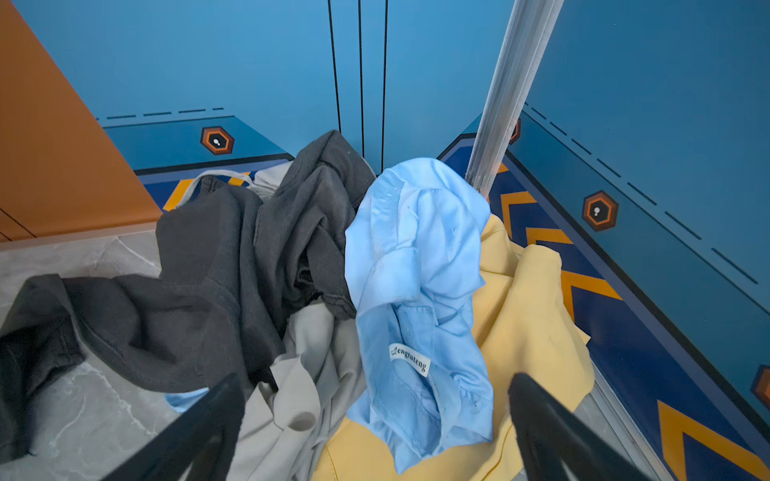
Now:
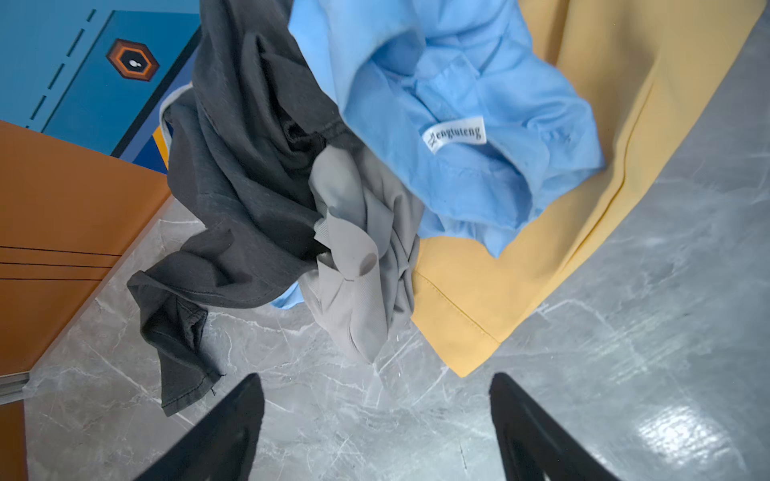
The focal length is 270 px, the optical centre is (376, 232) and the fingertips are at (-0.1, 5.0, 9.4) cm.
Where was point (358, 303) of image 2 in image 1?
[274, 455]
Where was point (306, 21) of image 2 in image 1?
[358, 239]
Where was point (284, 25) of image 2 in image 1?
[341, 222]
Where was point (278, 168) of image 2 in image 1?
[279, 296]
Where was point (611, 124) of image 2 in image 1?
[501, 412]
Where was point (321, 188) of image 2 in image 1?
[298, 329]
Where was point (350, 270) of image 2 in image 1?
[284, 417]
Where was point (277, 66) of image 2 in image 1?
[323, 237]
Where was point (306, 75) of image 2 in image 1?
[339, 258]
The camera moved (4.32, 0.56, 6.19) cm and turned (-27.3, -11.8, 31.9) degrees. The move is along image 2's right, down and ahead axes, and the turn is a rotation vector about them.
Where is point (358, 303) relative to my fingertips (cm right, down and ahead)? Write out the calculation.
Match in image 1: (274, 455)
Lens distortion: small, but non-square pixels can throw off triangulation
Depth by eye ≈ 17.0 cm
Right of the camera ≈ -1.1 cm
Down from the camera ≈ 4.2 cm
From the fingertips = (right, down, depth) - fingertips = (-1.1, 4.2, 17.0) - (-0.1, 5.0, 9.4) = (-1.0, -0.8, 7.6) cm
Is that point where the fingertips would close? no
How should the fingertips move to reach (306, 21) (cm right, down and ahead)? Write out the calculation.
Match in image 1: (358, 239)
Lens distortion: small, but non-square pixels can throw off triangulation
Depth by eye ≈ 14.9 cm
Right of the camera ≈ -3.8 cm
Down from the camera ≈ -11.0 cm
From the fingertips = (right, down, depth) - fingertips = (-3.8, -11.0, 14.9) - (-0.1, 5.0, 9.4) = (-3.7, -16.0, 5.5) cm
Is that point where the fingertips would close? no
